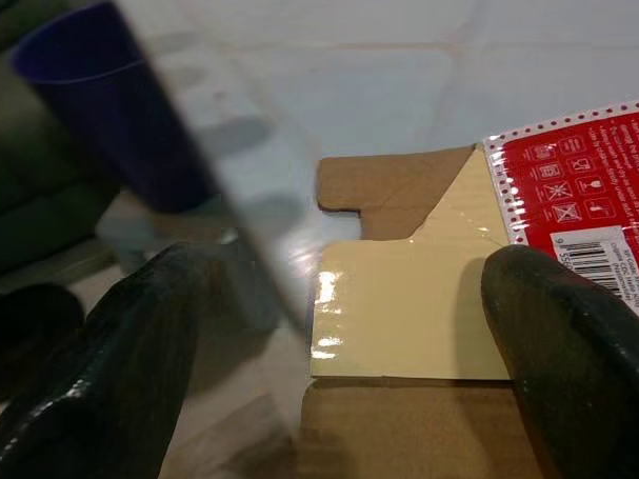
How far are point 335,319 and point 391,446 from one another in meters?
0.031

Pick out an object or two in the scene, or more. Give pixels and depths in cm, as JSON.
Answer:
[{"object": "cardboard", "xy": [427, 319], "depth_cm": 10.5}]

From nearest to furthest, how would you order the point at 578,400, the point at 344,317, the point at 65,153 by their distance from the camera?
the point at 578,400
the point at 344,317
the point at 65,153

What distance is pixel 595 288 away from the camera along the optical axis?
0.071 meters

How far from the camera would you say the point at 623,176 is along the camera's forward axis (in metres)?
0.116

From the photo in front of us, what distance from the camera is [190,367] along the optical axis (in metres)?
0.085

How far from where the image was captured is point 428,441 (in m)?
0.088

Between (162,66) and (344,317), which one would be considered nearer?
(344,317)

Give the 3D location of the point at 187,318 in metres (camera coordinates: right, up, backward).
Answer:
(-0.026, -0.015, -0.083)

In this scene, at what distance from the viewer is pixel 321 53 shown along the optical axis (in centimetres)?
19.7

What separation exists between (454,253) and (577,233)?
32 mm

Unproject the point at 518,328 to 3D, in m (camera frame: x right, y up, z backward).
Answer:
(0.041, -0.019, -0.088)

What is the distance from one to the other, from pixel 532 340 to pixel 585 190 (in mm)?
57

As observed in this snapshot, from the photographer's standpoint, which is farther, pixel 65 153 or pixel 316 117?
pixel 65 153

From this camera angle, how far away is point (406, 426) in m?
0.091

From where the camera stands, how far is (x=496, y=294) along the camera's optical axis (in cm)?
9.8

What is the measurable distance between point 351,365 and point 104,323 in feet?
0.183

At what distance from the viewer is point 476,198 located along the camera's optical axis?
0.412ft
